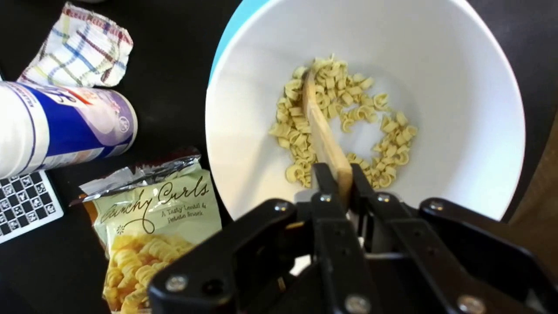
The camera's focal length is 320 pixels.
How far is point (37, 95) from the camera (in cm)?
36.1
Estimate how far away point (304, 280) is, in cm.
8.8
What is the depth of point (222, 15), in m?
0.46
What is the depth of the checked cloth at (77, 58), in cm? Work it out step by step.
Real size: about 13.6 cm
Endpoints: (46, 39), (117, 83)
Size in pixels = sqrt((117 - 46)^2 + (83 - 39)^2) = 84 px
Depth = focal length * real size / size in pixels = 320 * 13.6 / 84 = 51.8 cm
